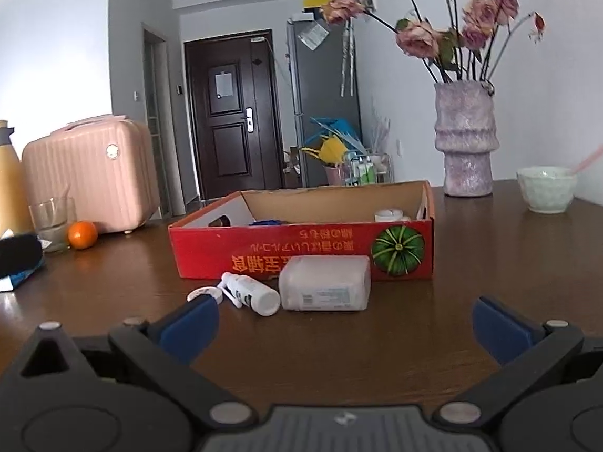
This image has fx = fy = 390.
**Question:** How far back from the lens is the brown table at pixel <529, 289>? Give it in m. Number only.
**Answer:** 0.373

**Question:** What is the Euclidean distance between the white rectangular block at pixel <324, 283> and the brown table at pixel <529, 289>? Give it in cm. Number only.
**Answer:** 21.3

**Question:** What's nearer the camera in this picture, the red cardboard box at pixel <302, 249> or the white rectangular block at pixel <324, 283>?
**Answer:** white rectangular block

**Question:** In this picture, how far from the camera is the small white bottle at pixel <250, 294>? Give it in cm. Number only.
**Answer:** 37.9

